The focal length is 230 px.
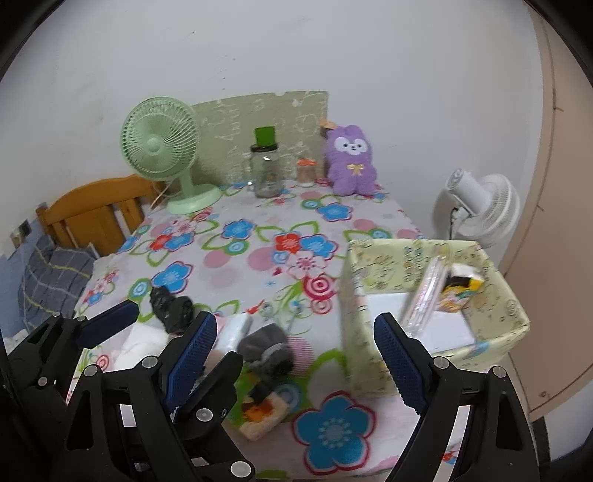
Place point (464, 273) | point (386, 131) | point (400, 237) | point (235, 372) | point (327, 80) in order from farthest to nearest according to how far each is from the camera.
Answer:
point (386, 131), point (327, 80), point (400, 237), point (464, 273), point (235, 372)

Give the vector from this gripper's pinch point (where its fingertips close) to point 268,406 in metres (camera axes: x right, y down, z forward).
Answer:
(-0.026, 0.110, 0.054)

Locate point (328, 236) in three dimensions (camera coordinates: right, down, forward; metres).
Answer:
(0.067, -0.035, 0.441)

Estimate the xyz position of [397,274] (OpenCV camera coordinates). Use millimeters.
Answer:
(132, 26, 274)

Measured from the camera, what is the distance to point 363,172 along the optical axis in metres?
0.558

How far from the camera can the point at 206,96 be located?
1.727ft

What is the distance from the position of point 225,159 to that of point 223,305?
0.522 meters

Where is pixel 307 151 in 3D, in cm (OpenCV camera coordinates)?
(4.1, -31.6, 65.6)

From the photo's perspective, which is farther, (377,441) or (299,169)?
(299,169)

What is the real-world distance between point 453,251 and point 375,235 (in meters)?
0.193

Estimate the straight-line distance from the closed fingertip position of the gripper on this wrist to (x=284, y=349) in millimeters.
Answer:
113

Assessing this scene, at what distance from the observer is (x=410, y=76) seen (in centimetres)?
48.2

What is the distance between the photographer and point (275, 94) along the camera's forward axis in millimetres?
543

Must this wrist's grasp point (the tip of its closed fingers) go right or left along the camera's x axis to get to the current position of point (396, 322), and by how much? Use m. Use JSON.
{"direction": "right", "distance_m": 0.048}

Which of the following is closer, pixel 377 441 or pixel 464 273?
pixel 377 441

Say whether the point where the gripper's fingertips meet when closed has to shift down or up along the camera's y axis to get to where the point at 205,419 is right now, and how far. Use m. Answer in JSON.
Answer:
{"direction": "down", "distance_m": 0.031}

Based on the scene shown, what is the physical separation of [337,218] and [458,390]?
46.2cm

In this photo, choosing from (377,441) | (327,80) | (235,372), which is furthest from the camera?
(327,80)

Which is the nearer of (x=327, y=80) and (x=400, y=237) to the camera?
(x=400, y=237)

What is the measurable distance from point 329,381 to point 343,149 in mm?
549

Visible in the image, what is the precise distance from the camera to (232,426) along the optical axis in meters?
0.181

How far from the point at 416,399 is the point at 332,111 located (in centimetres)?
70.5

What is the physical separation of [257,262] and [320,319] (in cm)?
15.6

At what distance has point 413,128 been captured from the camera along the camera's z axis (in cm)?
59.2

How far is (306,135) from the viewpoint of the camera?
62.5 cm

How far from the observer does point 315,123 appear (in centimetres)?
60.1

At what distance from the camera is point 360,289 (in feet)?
0.652
